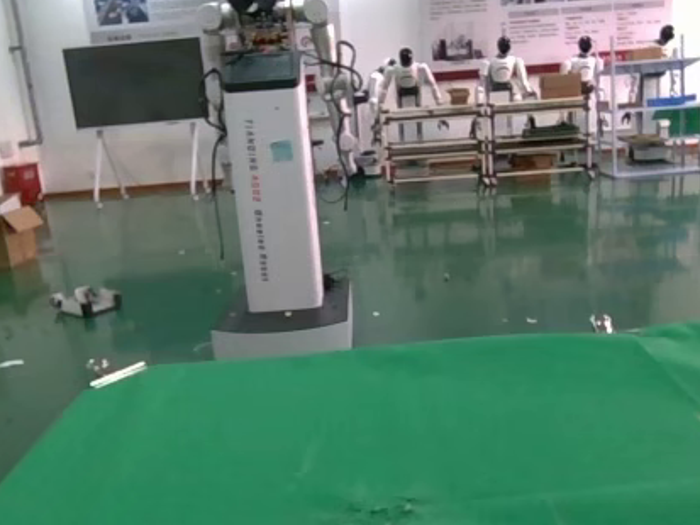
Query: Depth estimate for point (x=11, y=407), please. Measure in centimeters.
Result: Approx. 273.2 cm.
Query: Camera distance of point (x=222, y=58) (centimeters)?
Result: Approx. 242.3 cm.
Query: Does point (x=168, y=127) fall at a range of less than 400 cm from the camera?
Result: No.
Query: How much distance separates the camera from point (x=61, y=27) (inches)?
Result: Approx. 268.6 in.
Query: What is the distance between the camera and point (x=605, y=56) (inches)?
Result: Approx. 258.7 in.
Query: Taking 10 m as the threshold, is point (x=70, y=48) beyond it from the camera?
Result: No.
